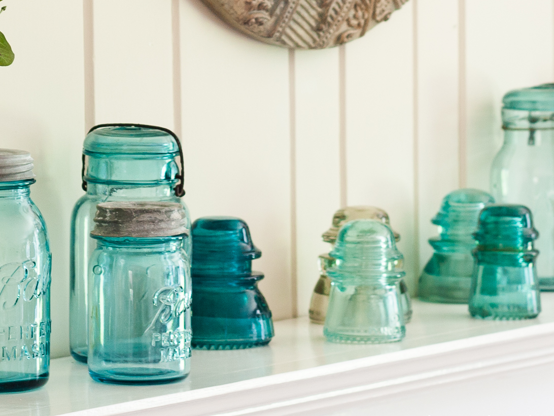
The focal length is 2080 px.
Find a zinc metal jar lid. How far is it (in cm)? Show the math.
Location: (139, 220)
Opposite edges: (95, 221), (187, 220)
Size in pixels = sqrt((187 - 95)^2 + (221 - 220)^2) = 92 px
Real size ≈ 7.1 cm
Depth = focal length * real size / size in pixels = 2080 * 7.1 / 92 = 160.5 cm
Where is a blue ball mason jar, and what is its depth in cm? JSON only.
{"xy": [4, 272], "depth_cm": 160.2}
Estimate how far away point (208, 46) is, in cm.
182.0
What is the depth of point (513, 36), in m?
2.091
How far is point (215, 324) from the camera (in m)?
1.732
